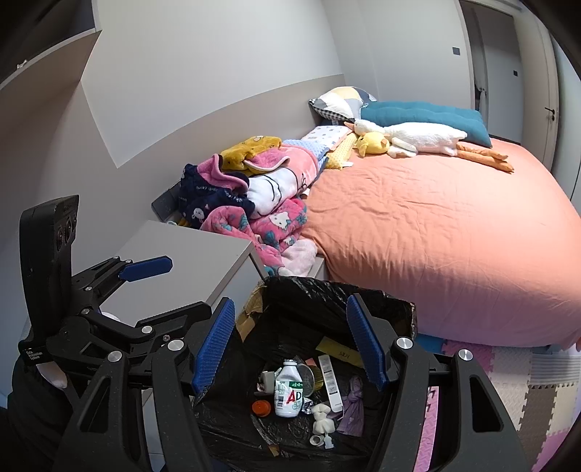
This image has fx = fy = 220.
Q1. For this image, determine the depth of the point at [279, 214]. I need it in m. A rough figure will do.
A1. 0.78 metres

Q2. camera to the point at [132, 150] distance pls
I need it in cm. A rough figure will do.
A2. 55 centimetres

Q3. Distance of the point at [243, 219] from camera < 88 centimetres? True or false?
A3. true

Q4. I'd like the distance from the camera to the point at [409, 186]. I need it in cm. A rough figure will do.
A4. 90 centimetres

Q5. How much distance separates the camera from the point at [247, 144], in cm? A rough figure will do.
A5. 89 centimetres

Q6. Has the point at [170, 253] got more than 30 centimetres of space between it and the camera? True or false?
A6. true

